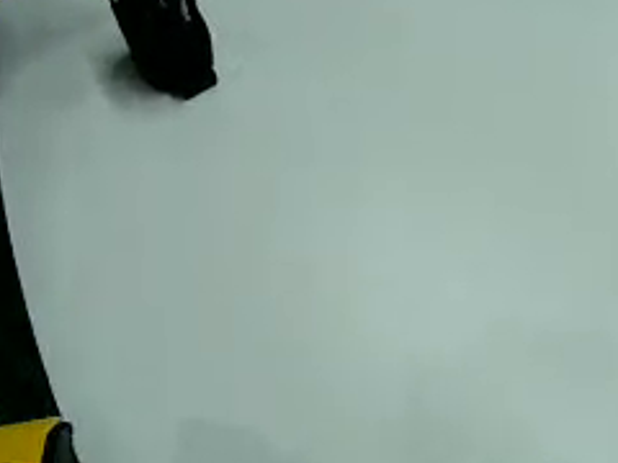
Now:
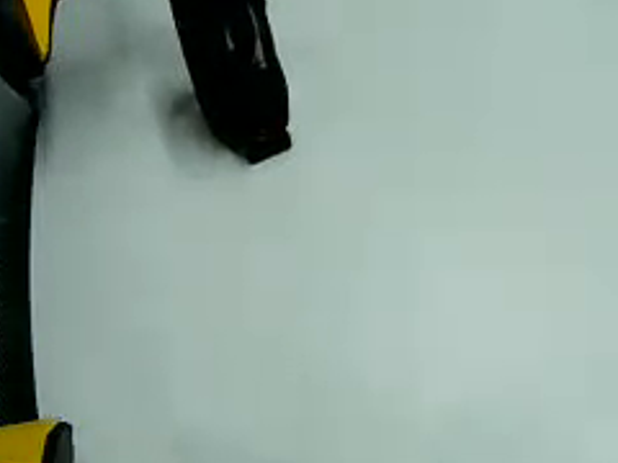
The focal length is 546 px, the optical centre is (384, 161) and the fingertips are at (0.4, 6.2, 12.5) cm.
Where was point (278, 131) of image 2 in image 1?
[205, 70]
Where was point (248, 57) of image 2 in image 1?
[176, 13]
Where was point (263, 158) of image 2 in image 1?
[195, 94]
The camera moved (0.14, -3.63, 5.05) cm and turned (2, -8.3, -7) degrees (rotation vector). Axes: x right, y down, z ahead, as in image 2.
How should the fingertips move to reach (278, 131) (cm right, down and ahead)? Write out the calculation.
Same point in image 1: (205, 70)
Lens distortion: too large to triangulate
Estimated depth ~ 27.7 cm
Right of the camera = (x - centre x) * depth / focal length = (278 - 384) * 27.7 / 546 = -5.4 cm
Down from the camera = (y - centre y) * depth / focal length = (131 - 161) * 27.7 / 546 = -1.5 cm
Offset = (right, down, depth) - fingertips = (-5.4, -1.5, 27.7) - (0.4, 6.2, 12.5) = (-5.8, -7.7, 15.2) cm
Between the fingers? no
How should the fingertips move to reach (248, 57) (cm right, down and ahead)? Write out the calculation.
Same point in image 1: (176, 13)
Lens distortion: too large to triangulate
Estimated depth ~ 26.2 cm
Right of the camera ~ -6.7 cm
Down from the camera ~ -5.2 cm
Offset = (right, down, depth) - fingertips = (-6.7, -5.2, 26.2) - (0.4, 6.2, 12.5) = (-7.1, -11.4, 13.7) cm
Between the fingers? no
